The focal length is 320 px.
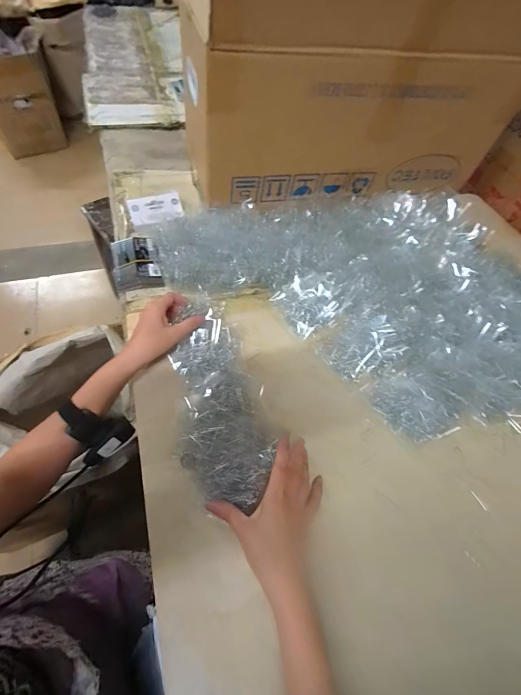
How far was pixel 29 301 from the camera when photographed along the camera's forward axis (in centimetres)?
127.2

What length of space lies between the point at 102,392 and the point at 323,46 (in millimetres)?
536

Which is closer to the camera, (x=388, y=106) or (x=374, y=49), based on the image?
(x=374, y=49)

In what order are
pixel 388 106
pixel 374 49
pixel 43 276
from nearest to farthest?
1. pixel 374 49
2. pixel 388 106
3. pixel 43 276

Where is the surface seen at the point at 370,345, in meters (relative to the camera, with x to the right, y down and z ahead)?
(0.167, -0.004, 0.511)

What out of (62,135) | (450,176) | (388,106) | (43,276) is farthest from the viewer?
(62,135)

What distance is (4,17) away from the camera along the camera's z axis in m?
1.422

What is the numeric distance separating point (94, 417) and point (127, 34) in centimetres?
132.7

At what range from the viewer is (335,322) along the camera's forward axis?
20.93 inches

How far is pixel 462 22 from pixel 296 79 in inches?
8.69

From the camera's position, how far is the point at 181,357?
0.461 m

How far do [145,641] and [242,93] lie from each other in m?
0.691

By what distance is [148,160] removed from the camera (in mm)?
717

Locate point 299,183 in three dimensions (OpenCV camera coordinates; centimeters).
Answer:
(7.0, -30.7, 60.3)

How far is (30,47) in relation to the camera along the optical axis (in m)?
1.495

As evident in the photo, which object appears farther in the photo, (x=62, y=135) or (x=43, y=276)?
(x=62, y=135)

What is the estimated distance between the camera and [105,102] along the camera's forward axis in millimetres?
819

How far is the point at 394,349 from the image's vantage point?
0.502 meters

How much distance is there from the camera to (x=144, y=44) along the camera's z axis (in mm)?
989

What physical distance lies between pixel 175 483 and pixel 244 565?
11.9cm

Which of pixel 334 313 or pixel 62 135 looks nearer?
pixel 334 313

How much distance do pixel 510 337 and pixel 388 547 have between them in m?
0.368

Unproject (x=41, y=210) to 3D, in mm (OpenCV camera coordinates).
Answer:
(-1069, -667, 1492)
